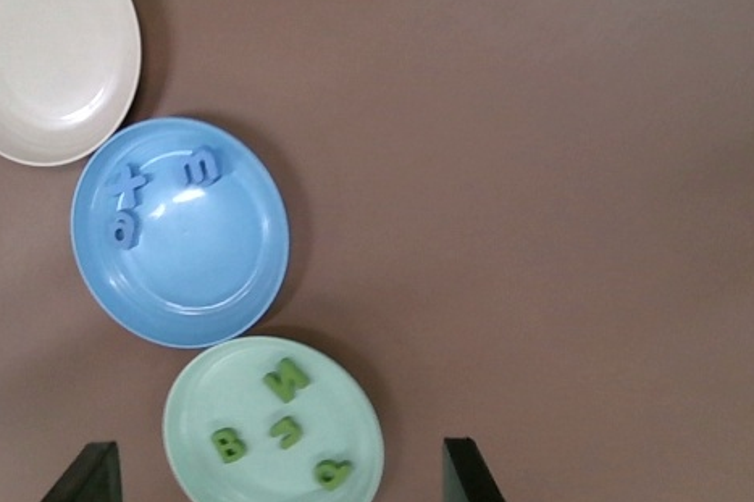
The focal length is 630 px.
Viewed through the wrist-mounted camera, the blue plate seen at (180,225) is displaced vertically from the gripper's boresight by 17 millimeters up.
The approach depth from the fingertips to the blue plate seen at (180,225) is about 382 millimeters.
